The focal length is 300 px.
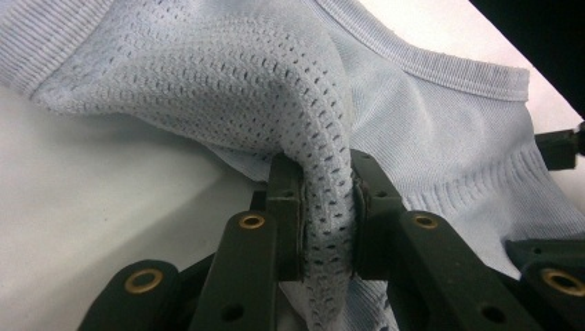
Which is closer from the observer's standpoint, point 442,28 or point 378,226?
point 378,226

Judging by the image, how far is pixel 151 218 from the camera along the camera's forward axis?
4.06 inches

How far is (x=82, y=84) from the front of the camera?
87 millimetres

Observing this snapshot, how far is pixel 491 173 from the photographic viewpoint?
6.73 inches

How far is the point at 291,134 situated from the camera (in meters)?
0.087

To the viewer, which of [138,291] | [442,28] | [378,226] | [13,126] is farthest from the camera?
[442,28]

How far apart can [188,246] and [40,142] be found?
0.196 feet

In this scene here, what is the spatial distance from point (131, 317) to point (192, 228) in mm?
60

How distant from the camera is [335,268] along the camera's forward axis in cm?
8.4

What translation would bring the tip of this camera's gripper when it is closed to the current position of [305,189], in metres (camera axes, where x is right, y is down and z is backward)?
(-0.006, -0.001, 0.028)

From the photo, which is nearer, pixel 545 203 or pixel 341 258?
pixel 341 258

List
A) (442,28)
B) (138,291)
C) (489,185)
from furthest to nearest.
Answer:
1. (442,28)
2. (489,185)
3. (138,291)

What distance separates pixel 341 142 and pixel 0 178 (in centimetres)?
10.4

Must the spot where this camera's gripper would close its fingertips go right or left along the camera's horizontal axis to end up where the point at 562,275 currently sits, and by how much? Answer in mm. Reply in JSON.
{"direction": "right", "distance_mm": 42}

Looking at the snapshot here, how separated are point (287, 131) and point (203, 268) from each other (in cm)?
4.3

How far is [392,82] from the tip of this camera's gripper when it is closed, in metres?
0.089

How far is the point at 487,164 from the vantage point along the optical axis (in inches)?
6.72

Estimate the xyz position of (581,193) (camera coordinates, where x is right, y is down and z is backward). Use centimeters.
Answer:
(22.1, 2.1, -22.8)

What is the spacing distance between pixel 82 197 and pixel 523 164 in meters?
0.217

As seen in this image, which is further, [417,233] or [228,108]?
[228,108]

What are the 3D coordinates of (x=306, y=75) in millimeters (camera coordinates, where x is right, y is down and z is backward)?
(4, -25, -82)

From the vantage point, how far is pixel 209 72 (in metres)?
0.081

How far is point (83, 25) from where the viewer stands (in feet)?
0.293

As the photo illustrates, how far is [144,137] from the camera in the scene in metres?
0.114

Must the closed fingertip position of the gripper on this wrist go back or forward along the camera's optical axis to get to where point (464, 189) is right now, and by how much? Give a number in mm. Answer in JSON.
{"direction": "forward", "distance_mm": 51}

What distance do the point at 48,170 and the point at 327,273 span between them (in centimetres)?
9.5

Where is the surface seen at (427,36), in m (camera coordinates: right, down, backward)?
(0.102, -0.099, -0.227)
